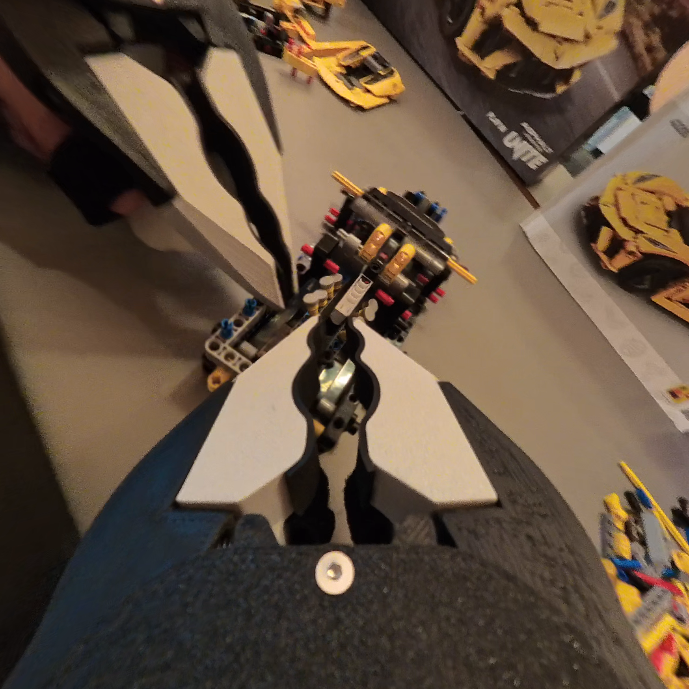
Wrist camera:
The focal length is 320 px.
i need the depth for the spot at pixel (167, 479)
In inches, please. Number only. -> 2.6
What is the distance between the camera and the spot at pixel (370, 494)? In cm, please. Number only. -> 7.2
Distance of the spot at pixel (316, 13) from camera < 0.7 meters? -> yep
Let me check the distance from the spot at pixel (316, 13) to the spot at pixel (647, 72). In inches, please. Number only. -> 14.0
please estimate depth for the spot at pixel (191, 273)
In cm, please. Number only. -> 18.3
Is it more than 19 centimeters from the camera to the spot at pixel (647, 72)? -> yep
